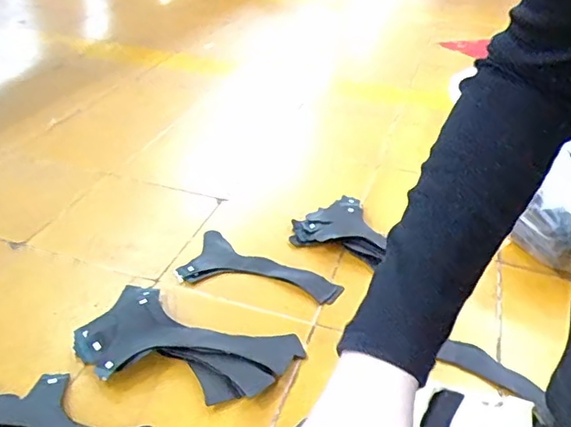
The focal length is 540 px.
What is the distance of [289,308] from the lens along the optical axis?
62.5 cm

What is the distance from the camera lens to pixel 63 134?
1.053 metres

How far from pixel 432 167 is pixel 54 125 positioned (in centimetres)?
87.3

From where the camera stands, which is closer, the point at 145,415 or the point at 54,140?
the point at 145,415

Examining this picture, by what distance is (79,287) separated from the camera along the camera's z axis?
25.00 inches

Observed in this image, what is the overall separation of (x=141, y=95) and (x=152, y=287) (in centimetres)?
68.0

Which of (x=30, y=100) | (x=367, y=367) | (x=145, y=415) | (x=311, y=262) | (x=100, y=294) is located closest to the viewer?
(x=367, y=367)

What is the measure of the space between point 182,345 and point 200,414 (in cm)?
7.5

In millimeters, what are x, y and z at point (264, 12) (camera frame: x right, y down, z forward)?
(-81, -754, 2032)

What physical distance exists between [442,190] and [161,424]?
1.093 ft

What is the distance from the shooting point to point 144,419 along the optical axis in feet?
1.618

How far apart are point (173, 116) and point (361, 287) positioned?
0.797m

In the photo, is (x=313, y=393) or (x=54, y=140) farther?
(x=54, y=140)

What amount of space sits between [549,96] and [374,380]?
188 mm

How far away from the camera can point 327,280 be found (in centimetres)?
67.2

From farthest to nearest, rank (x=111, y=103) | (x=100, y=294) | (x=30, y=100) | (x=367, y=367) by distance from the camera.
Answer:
1. (x=111, y=103)
2. (x=30, y=100)
3. (x=100, y=294)
4. (x=367, y=367)

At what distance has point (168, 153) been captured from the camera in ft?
4.609

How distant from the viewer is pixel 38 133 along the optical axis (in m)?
1.016

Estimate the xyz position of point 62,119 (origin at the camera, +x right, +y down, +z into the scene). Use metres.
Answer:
(-0.427, -0.180, 1.037)

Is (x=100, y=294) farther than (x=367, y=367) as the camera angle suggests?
Yes

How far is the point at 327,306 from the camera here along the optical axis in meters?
0.632

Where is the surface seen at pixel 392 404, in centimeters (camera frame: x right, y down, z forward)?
(5.3, 9.5, 26.7)

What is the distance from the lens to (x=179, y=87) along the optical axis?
1.313 metres
